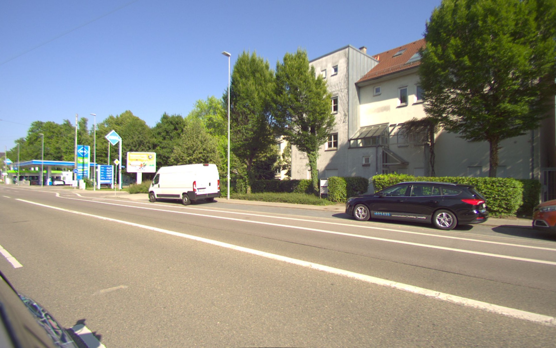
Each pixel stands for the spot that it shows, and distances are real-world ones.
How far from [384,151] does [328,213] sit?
9430mm

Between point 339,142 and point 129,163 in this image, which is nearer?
point 339,142

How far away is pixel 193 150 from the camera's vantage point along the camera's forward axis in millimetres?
33144

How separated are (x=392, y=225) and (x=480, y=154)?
35.7 feet

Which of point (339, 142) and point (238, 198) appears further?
point (339, 142)

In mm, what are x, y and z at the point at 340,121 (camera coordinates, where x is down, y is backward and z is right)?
(-3836, -22133, 5157)

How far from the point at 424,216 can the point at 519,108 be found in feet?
18.5

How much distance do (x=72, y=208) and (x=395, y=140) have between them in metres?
20.2

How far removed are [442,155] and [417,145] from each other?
5.58 ft

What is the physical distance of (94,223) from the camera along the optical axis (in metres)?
9.65

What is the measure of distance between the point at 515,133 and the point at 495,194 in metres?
2.75

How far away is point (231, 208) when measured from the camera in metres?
16.3

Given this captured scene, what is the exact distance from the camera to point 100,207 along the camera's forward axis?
1590 cm

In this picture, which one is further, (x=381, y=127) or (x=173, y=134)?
(x=173, y=134)

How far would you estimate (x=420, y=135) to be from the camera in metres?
19.2

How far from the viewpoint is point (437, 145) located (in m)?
18.4

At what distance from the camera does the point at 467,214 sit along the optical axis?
8707 mm

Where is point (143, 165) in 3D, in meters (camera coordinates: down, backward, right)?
(-1.05, -42.02, -18.90)

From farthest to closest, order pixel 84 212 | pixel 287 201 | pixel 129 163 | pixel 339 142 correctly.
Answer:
pixel 129 163
pixel 339 142
pixel 287 201
pixel 84 212

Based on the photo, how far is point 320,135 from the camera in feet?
57.6

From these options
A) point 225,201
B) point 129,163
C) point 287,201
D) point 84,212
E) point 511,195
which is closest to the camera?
point 511,195

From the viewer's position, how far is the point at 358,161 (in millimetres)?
20933

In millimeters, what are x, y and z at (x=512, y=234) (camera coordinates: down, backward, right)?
(1697, -8212, 6791)
